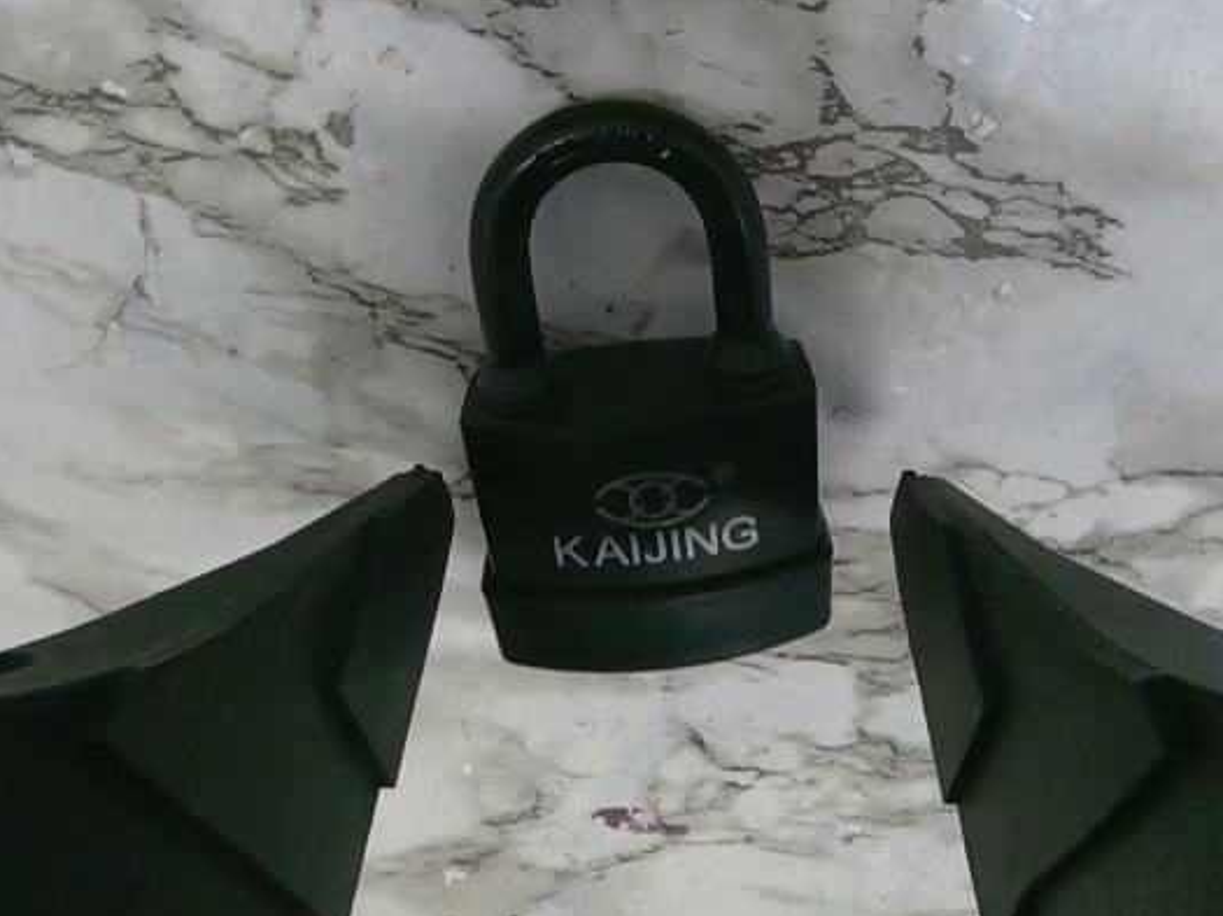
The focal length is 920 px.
> How wide is the black padlock, so I know how far to open the claw?
0.051m
> Camera distance of the black padlock?
0.132m
